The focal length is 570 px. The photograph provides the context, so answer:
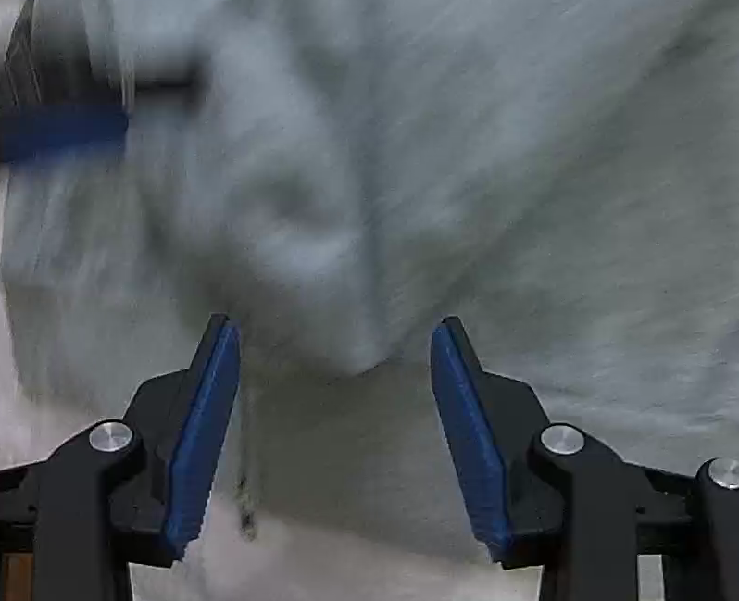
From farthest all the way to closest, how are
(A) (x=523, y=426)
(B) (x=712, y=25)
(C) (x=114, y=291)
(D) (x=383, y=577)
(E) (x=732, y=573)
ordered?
1. (C) (x=114, y=291)
2. (D) (x=383, y=577)
3. (B) (x=712, y=25)
4. (A) (x=523, y=426)
5. (E) (x=732, y=573)

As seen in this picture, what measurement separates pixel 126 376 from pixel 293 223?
0.526 ft

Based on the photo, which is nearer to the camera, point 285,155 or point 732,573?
point 732,573

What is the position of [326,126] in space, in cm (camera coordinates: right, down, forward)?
(-1.5, -5.9, 18.8)

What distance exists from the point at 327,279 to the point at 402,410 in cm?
6.6

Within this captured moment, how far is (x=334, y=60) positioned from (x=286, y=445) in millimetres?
166

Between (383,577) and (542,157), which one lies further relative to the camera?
(383,577)

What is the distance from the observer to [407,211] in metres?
0.19

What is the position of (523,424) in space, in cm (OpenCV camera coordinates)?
(2.7, 2.2, 9.6)

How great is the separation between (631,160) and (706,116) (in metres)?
0.03

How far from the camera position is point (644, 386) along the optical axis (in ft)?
0.61

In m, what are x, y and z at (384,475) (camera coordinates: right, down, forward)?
(0.007, 0.074, 0.233)

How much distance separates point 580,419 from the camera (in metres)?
0.20

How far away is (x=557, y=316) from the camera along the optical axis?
0.20m

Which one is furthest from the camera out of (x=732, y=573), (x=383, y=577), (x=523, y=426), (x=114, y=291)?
(x=114, y=291)

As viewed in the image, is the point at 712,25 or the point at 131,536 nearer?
the point at 131,536

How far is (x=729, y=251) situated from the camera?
0.17 m

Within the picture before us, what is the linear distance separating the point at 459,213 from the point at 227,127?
9.0 centimetres

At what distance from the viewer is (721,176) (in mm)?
167

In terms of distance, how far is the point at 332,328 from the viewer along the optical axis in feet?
0.67

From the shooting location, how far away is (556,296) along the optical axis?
0.647 ft

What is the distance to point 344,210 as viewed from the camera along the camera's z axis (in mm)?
192

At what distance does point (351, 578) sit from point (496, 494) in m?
0.19
